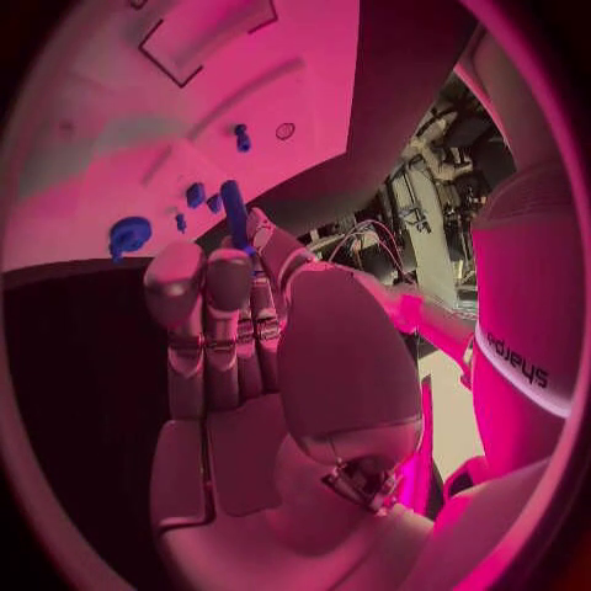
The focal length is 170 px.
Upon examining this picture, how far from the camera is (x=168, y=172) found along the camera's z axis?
12.6 centimetres

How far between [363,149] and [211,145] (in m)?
0.25

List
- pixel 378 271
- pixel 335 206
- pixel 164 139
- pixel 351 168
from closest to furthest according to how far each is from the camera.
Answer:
pixel 164 139, pixel 351 168, pixel 335 206, pixel 378 271

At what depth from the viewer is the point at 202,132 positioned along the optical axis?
108 mm

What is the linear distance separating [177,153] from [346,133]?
213 mm

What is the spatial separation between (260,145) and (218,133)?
0.05 metres

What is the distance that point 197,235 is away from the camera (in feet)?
0.96

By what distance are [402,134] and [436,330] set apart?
410mm

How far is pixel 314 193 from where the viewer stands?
0.35m

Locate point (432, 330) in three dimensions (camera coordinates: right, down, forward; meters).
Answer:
(0.408, 0.082, 0.372)

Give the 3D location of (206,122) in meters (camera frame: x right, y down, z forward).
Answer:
(-0.073, -0.118, 0.101)

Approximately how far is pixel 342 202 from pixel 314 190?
181mm

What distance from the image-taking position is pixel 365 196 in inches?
18.77

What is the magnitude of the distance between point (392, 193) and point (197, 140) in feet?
2.33

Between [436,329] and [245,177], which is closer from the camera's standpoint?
[245,177]

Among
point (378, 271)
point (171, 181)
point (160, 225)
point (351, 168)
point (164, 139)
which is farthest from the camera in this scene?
point (378, 271)

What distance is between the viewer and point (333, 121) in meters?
0.16

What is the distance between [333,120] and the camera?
154 millimetres

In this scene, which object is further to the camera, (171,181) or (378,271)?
(378,271)

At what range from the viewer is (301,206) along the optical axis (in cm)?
39.0

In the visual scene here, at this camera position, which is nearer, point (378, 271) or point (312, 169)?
point (312, 169)

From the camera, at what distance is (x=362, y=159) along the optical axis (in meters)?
0.26

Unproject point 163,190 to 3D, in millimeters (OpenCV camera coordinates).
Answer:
(-147, -96, 141)
